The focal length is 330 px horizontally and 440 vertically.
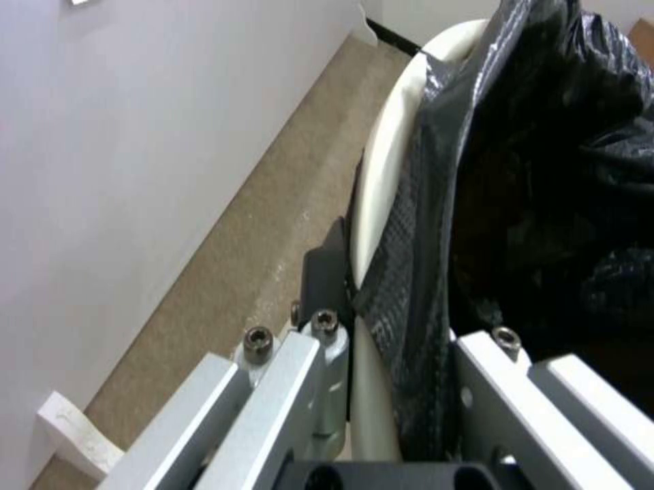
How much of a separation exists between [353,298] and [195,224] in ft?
1.787

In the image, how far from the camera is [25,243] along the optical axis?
290 millimetres

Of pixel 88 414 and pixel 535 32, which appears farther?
pixel 88 414

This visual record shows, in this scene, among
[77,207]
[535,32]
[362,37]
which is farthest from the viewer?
[362,37]

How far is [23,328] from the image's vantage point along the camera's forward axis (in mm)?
311

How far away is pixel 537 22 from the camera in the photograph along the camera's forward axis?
5.74 inches

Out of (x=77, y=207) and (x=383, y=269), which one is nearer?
(x=383, y=269)

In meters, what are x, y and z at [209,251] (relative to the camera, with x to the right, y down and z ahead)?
(-0.229, 0.015, 0.652)

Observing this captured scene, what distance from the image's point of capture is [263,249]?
71.3cm

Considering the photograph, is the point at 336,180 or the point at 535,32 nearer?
the point at 535,32

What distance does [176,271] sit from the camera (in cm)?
58.1

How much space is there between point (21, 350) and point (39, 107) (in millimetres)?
178

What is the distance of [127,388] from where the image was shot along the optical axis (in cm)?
48.5

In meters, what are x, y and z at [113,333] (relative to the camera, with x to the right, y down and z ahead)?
(-0.292, 0.094, 0.454)

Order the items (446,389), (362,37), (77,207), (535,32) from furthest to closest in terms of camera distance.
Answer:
(362,37) > (77,207) > (535,32) > (446,389)

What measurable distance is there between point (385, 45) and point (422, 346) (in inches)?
64.94

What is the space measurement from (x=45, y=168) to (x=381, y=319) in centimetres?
32.7

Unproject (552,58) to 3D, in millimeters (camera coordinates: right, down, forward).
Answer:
(106, -65, 156)

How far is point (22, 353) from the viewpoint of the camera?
32.0 centimetres

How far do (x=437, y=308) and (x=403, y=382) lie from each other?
0.72 inches

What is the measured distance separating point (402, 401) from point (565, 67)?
0.492 feet

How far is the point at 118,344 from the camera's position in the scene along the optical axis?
477 mm

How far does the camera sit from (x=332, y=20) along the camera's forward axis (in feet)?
3.357
